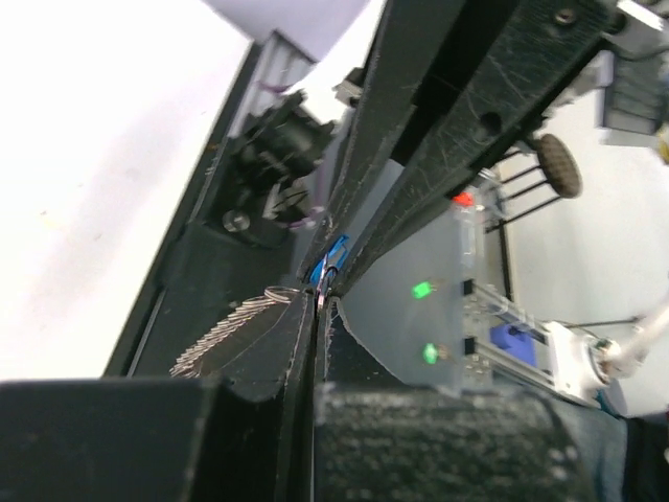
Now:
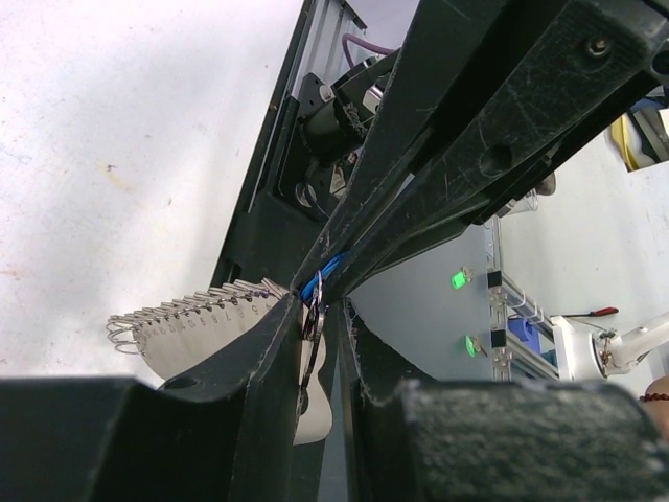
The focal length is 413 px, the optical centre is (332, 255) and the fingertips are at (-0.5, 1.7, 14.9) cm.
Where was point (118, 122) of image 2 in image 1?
[54, 176]
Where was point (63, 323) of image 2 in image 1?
out of view
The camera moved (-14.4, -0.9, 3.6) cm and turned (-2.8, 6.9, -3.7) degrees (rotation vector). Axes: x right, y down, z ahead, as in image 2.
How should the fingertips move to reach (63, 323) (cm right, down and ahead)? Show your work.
Match in image 1: out of view, so can't triangulate
Estimated depth ≈ 26.1 cm
Right of the camera ≈ -17.3 cm
Down from the camera ≈ 4.4 cm
Offset = (right, down, depth) - fingertips = (-17.3, 4.4, 26.1) - (-0.5, 1.7, 14.9) = (-16.8, 2.7, 11.2) cm
Would closing now pinch that exact spot? no
